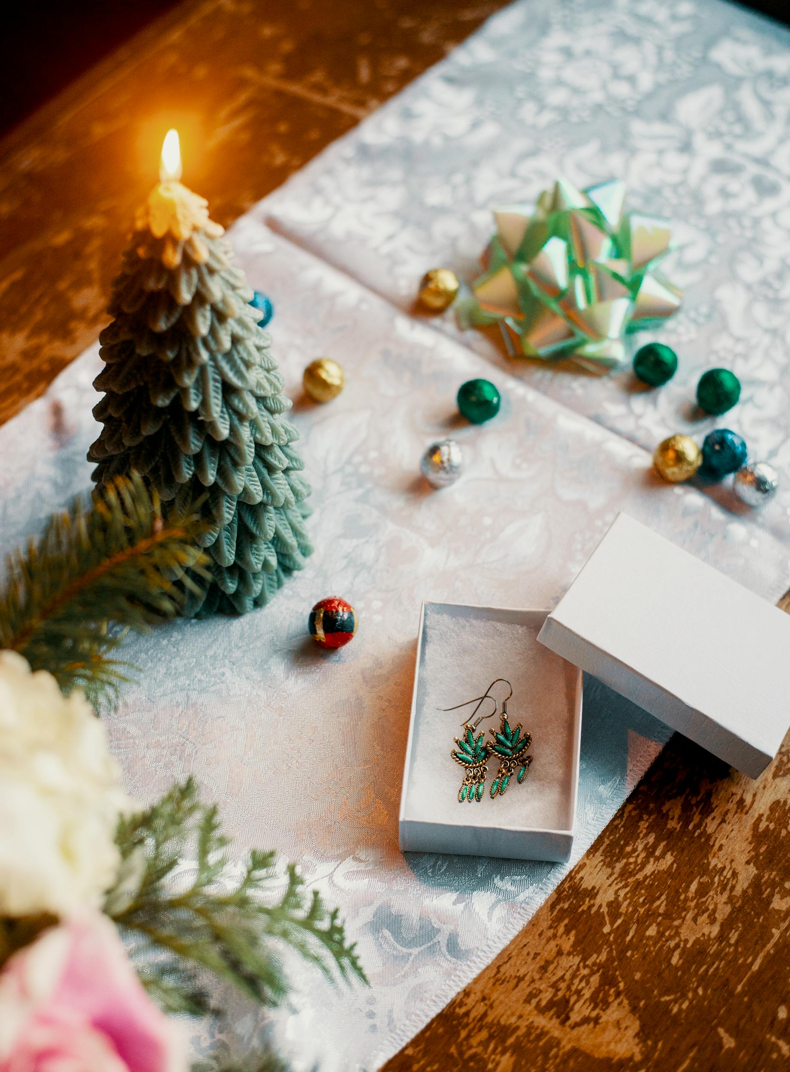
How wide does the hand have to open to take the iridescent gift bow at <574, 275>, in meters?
About 0.087 meters.

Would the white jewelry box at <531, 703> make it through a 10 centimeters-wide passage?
yes

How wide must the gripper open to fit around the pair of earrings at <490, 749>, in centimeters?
Something like 2.5 centimeters.

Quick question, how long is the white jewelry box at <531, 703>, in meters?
0.082 meters or so.

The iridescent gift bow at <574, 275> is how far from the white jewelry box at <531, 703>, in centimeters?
That's roughly 17.8 centimeters.

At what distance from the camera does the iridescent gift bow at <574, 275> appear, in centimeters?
52.6 centimeters from the camera.

